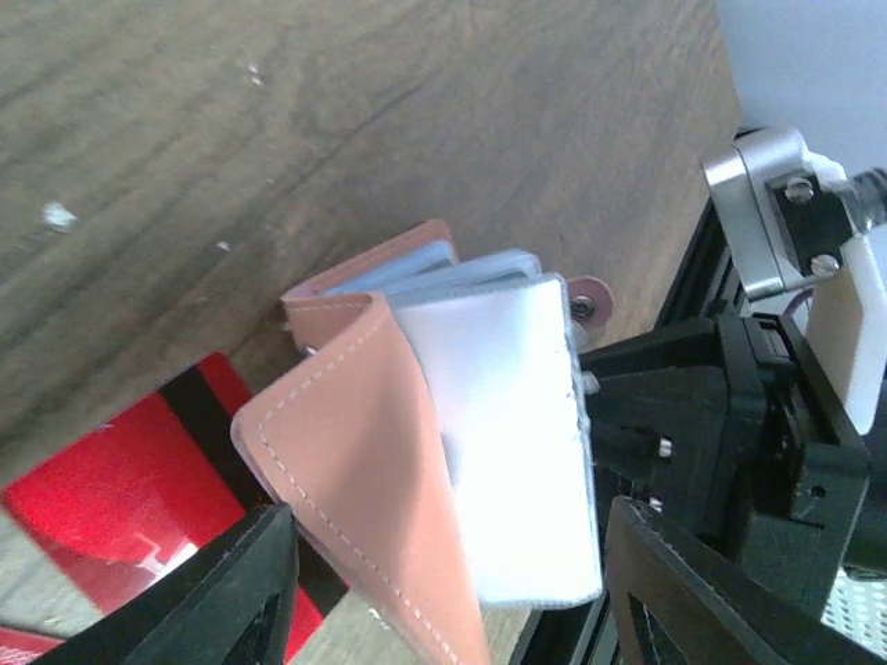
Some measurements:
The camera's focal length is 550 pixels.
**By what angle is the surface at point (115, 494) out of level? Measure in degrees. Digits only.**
2

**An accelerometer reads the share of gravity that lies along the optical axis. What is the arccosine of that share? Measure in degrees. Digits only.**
45

